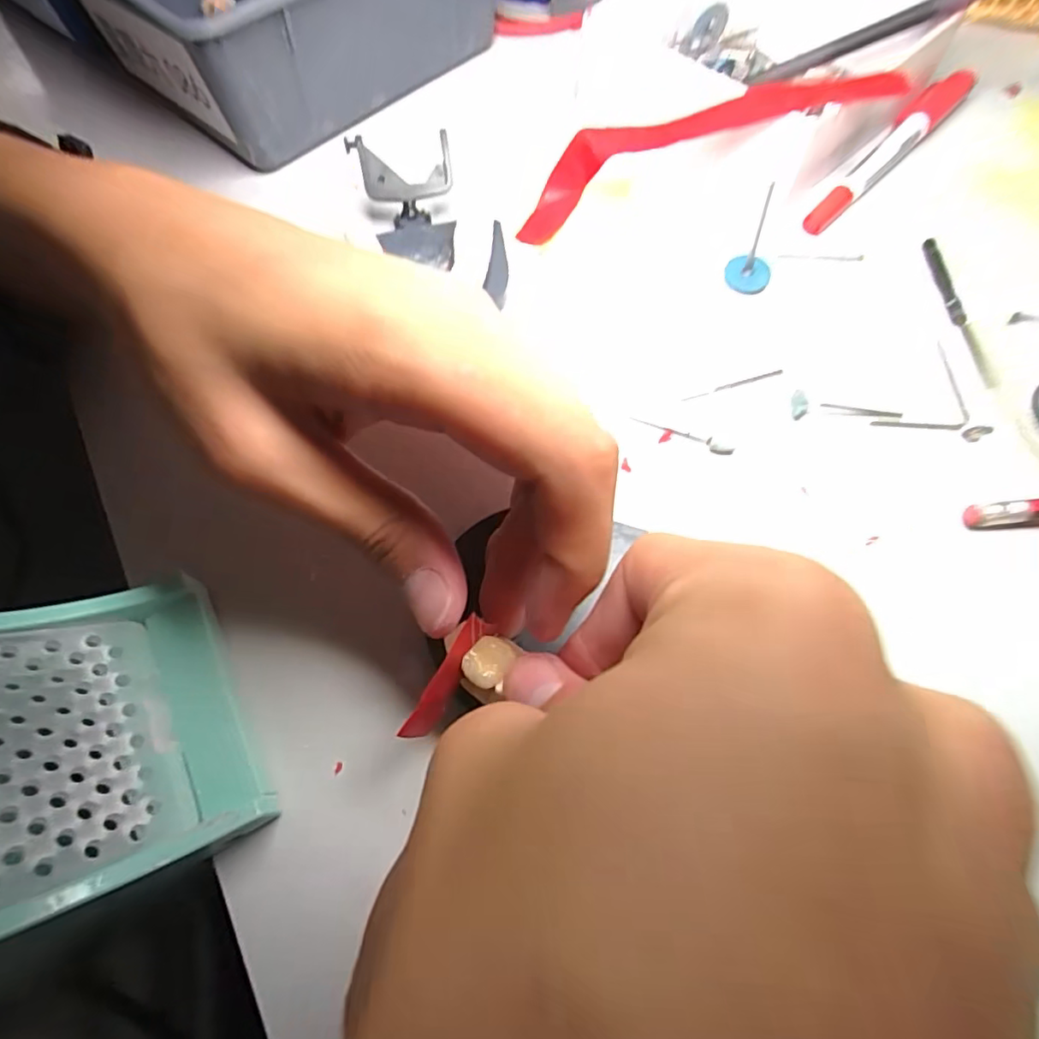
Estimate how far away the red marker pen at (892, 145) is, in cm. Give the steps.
Edge pixels: (968, 70), (806, 233)
Actual size parallel to the image plane ≈ 10.7 cm
Apparent size = √((968 - 806)² + (233 - 70)²) = 230 px
Focal length ≈ 570 px
Depth = focal length × actual size / apparent size = 570 × 10.7 / 230 = 26.5 cm
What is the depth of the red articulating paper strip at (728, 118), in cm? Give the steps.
Edge pixels: (516, 236), (906, 75)
Actual size parallel to the image plane ≈ 17.8 cm
Apparent size = √((906 - 516)² + (236 - 75)²) = 422 px
Depth = focal length × actual size / apparent size = 570 × 17.8 / 422 = 24.0 cm
